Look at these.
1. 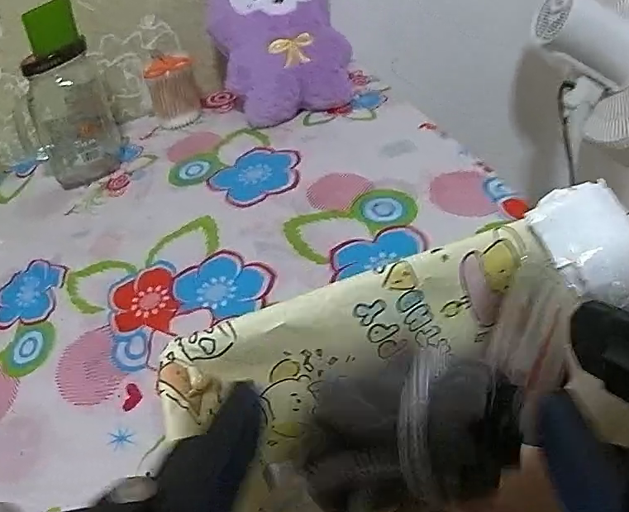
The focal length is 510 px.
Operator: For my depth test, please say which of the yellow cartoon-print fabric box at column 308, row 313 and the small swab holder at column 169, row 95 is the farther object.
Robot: the small swab holder
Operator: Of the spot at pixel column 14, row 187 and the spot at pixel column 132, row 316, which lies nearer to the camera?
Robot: the spot at pixel column 132, row 316
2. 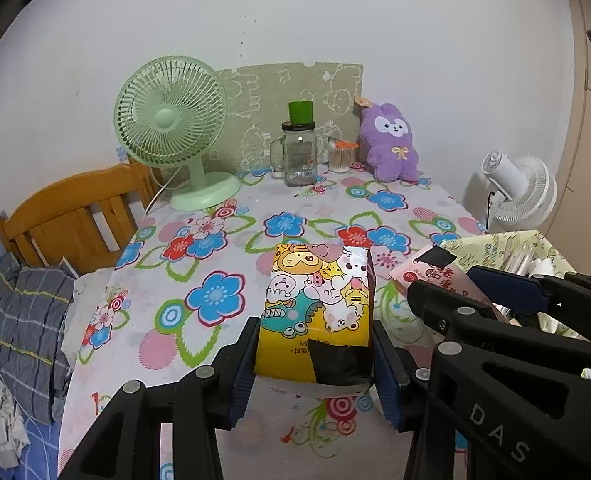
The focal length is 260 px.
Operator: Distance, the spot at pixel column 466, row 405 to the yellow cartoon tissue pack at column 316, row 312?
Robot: approx. 3 inches
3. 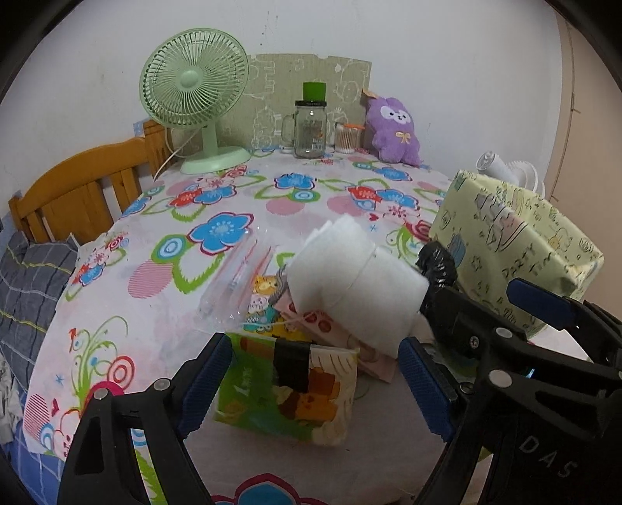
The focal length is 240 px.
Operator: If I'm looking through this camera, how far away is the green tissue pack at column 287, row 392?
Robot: approx. 4 inches
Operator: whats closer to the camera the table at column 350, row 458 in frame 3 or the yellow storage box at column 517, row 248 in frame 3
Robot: the table
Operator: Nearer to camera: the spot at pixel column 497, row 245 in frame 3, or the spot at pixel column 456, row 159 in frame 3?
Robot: the spot at pixel column 497, row 245 in frame 3
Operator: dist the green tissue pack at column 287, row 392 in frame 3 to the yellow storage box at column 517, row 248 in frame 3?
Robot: approx. 7 inches
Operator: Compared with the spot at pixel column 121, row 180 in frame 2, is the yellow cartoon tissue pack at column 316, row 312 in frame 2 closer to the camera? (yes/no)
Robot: yes
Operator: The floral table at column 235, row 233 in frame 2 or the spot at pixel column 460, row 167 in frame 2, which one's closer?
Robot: the floral table at column 235, row 233 in frame 2
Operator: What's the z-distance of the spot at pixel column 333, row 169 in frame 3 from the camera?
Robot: approx. 18 inches
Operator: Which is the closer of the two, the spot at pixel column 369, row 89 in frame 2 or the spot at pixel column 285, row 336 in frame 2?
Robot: the spot at pixel column 285, row 336 in frame 2
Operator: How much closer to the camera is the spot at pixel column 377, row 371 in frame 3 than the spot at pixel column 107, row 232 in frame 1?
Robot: 11 inches
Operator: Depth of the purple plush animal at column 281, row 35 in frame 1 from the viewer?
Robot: approx. 19 inches
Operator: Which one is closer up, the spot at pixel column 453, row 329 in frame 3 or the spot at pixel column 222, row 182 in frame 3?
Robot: the spot at pixel column 453, row 329 in frame 3
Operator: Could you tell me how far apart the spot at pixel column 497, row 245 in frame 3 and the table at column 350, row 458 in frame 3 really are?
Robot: approx. 7 inches
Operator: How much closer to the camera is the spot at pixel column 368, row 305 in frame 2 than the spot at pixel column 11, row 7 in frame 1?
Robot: 14 inches
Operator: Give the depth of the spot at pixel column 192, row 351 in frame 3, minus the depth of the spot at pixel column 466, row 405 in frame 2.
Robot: 5 inches
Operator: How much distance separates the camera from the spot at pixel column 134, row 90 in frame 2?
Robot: approx. 12 inches
